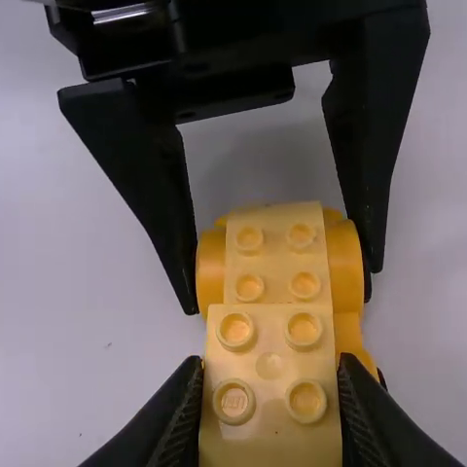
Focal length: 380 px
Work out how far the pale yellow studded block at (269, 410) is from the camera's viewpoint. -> The depth is 8.4 cm.
